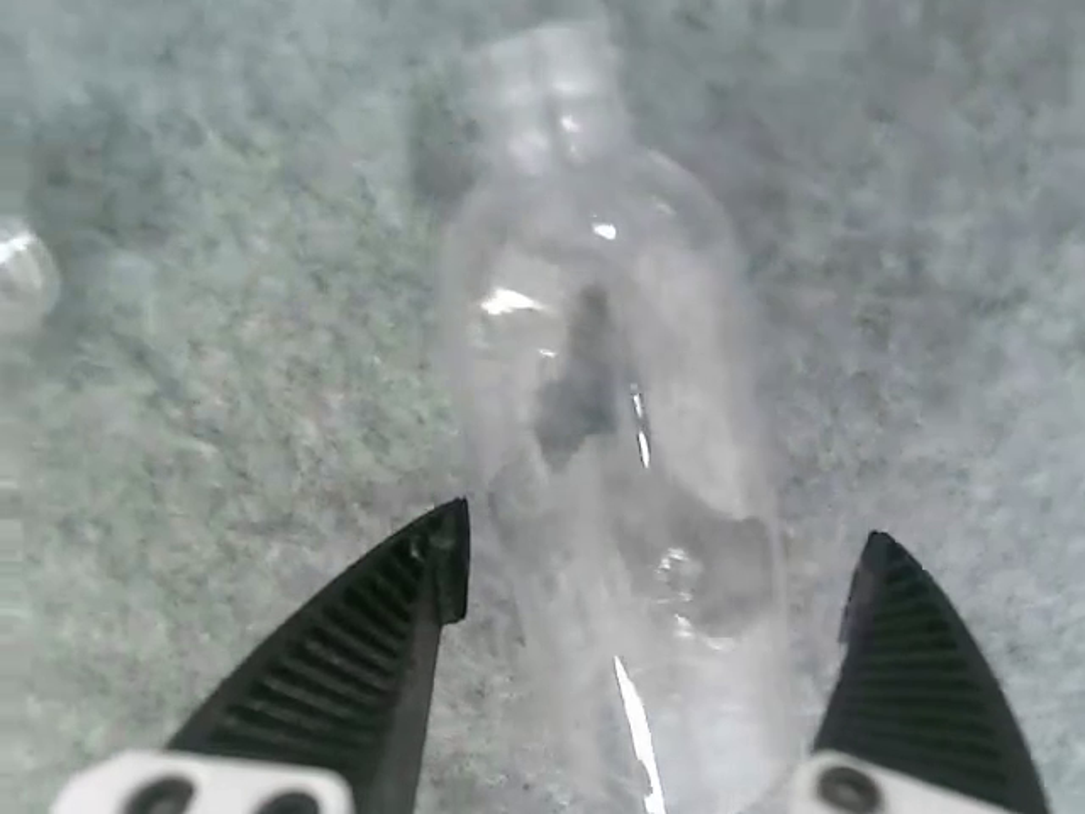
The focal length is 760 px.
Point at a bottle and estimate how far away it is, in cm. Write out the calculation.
Location: (597, 301)
Endpoints: (466, 439), (755, 404)
Size in pixels = √((755 − 466)² + (439 − 404)²) = 291 px
Actual size ≈ 5.1 cm
Depth = focal length × actual size ÷ size in pixels = 760 × 5.1 ÷ 291 = 13.3 cm
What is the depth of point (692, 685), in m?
0.152
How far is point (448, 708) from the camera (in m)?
0.159
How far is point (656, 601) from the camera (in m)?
0.146
